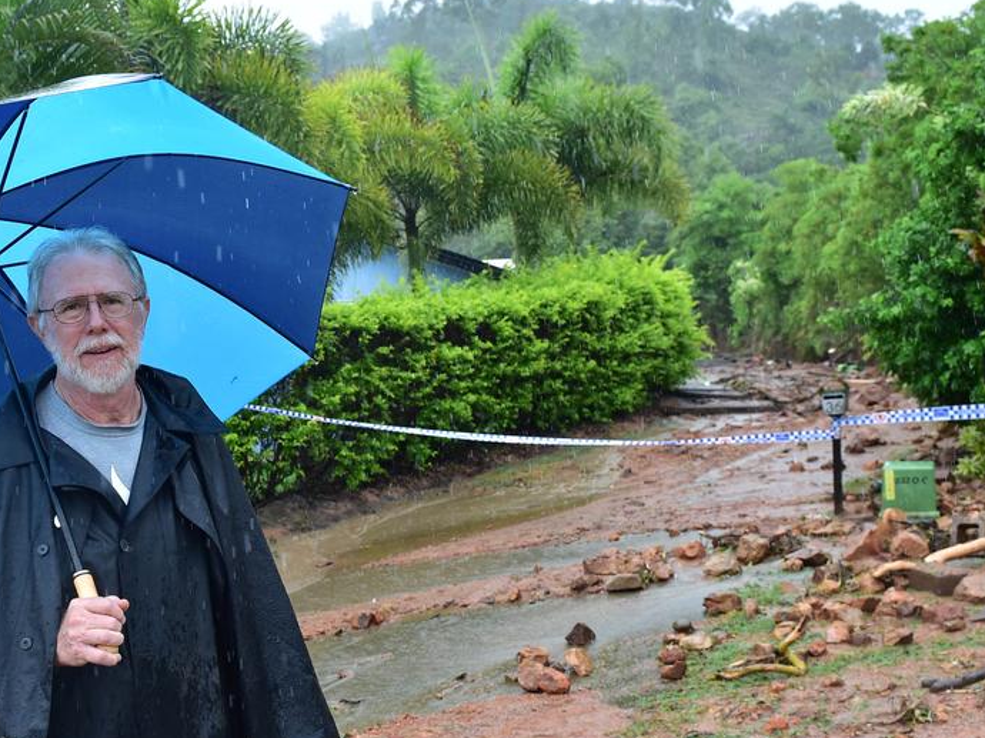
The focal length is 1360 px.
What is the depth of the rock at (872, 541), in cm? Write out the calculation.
Edge pixels: (850, 561), (897, 521)
Physical span ≈ 34.7 cm
Span in the image = √((897 - 850)² + (561 - 521)²) = 62 px
Depth = focal length × physical span / span in the image = 1360 × 34.7 / 62 = 761.2 cm
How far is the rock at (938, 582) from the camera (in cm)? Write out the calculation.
Edge pixels: (906, 573), (961, 581)
Physical span ≈ 27.3 cm
Span in the image = √((961 - 906)² + (581 - 573)²) = 56 px
Depth = focal length × physical span / span in the image = 1360 × 27.3 / 56 = 663.0 cm
